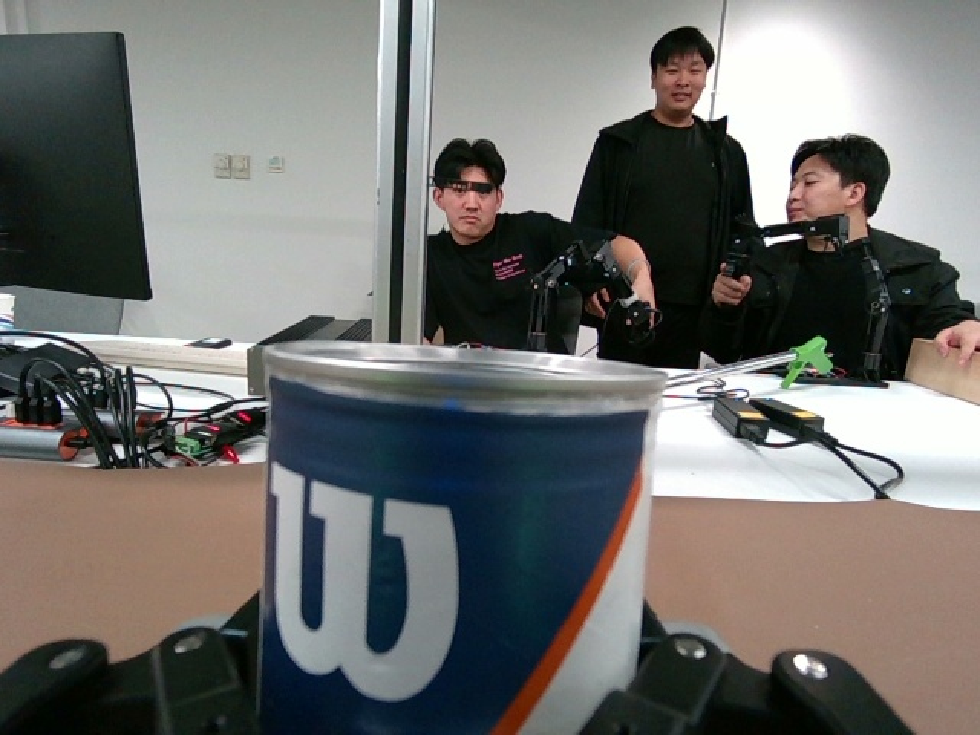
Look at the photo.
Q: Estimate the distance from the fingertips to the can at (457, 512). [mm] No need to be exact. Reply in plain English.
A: Looks like 93 millimetres.
